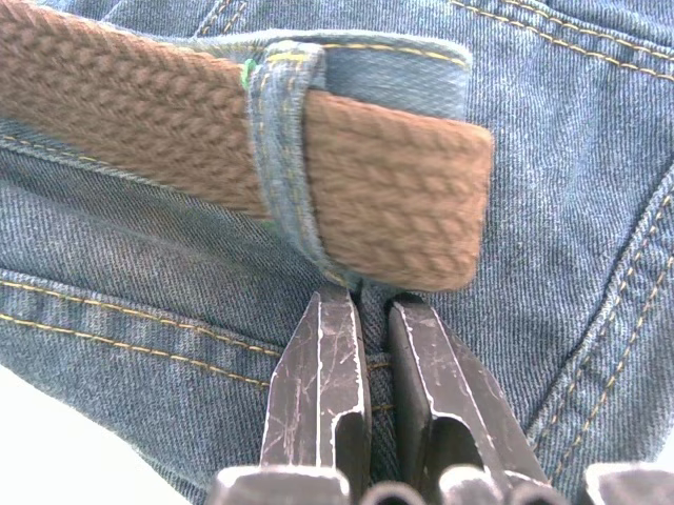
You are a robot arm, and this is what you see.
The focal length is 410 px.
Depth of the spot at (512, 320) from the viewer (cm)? The spot at (512, 320) sits about 9.3 cm away.
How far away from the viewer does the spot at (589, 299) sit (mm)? It's about 94 mm away.
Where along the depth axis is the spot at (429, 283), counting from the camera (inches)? Close to 3.3 in.
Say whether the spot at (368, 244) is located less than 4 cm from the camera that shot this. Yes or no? no
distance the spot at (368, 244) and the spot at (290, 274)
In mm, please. 26 mm
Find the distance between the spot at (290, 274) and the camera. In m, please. Somewhere near 0.100 m.
